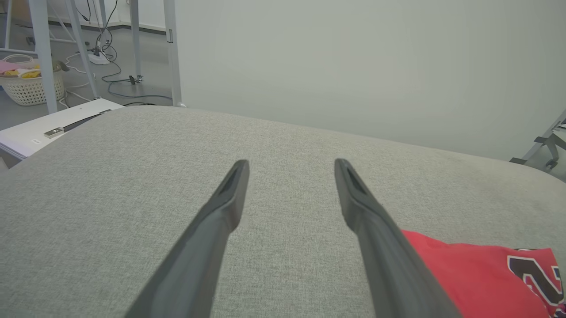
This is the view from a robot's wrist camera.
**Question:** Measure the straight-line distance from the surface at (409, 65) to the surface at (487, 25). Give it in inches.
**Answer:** About 7.7 in, straight-line.

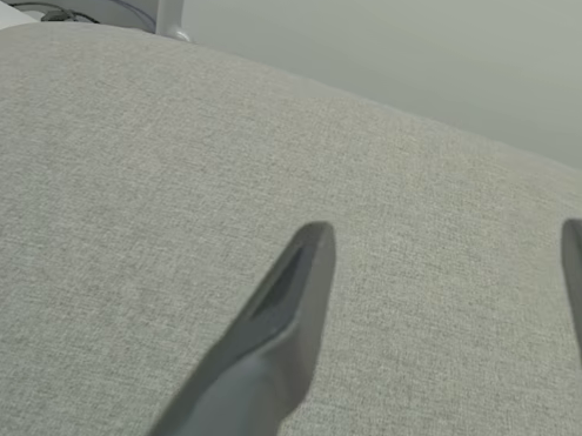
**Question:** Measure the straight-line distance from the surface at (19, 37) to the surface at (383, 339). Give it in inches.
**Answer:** About 13.9 in, straight-line.

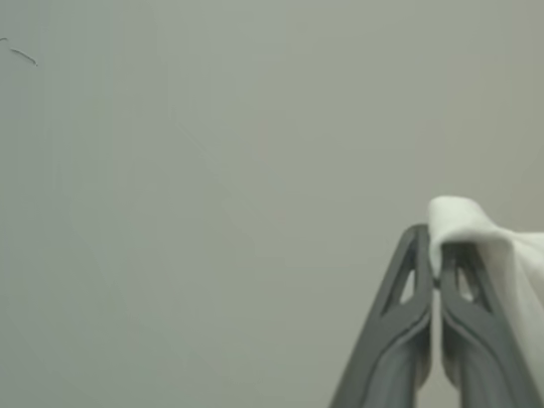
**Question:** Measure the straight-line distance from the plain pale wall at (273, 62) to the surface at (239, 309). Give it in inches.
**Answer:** About 7.0 in, straight-line.

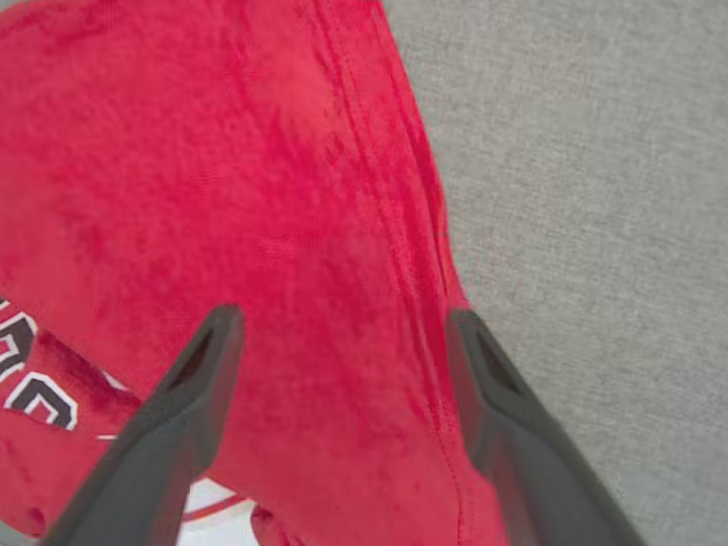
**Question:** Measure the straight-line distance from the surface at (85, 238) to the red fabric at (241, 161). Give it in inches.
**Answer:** About 2.5 in, straight-line.

